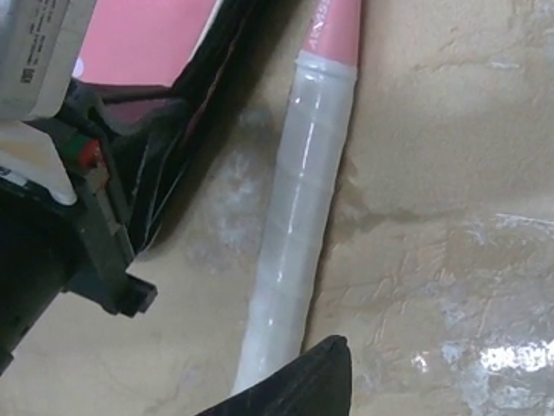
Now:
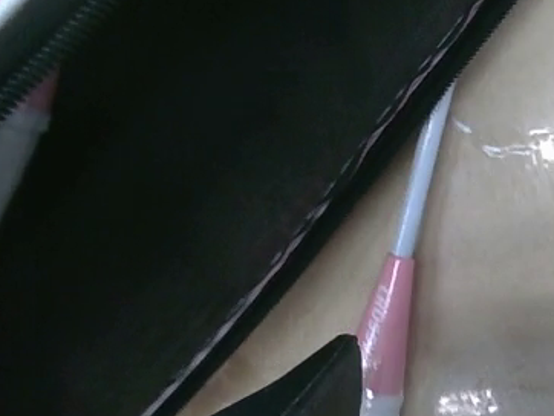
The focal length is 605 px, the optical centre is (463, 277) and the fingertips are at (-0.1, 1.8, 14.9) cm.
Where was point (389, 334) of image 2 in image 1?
[341, 4]
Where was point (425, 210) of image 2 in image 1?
out of view
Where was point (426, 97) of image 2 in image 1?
out of view
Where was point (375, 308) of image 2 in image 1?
out of view
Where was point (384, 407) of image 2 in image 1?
[338, 72]
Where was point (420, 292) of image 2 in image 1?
out of view
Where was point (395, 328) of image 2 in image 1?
[345, 0]
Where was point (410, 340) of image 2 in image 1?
[363, 21]
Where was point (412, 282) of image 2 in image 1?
out of view
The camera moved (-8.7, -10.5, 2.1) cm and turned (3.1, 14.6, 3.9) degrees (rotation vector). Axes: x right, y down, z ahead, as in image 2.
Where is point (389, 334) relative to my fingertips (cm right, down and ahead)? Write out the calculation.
Same point in image 1: (341, 4)
Lens distortion: small
With the camera's turn undone = (341, 4) rotated by (-3.1, -14.6, -3.9) degrees = (154, 34)
Shift in y = 34 - 334 = -300 px
Pixels from centre = 34 - 277 = -243 px
Depth = (focal length * move down - pixels from centre * move ahead) / shift = (605 * (-10.5) - (-243) * 2.1) / (-300) = (-6352.5 - (-510.3)) / (-300) = -5842.2 / (-300) = 19.5 cm
Right of the camera = (x - centre x) * depth / focal length = (389 - 463) * 19.5 / 605 = -2.4 cm
Down from the camera = (y - centre y) * depth / focal length = (334 - 277) * 19.5 / 605 = 1.8 cm
From the fingertips = (right, down, depth) - fingertips = (-2.4, 1.8, 19.5) - (-0.1, 1.8, 14.9) = (-2.3, 0.0, 4.6) cm
Between the fingers? no
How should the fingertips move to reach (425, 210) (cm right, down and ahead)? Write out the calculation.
Same point in image 1: out of view, so can't triangulate
Depth: about 20.3 cm
Right of the camera = (x - centre x) * depth / focal length = (425 - 463) * 20.3 / 605 = -1.3 cm
Down from the camera = (y - centre y) * depth / focal length = (210 - 277) * 20.3 / 605 = -2.2 cm
From the fingertips = (right, down, depth) - fingertips = (-1.3, -2.2, 20.3) - (-0.1, 1.8, 14.9) = (-1.2, -4.0, 5.4) cm
Between the fingers? no
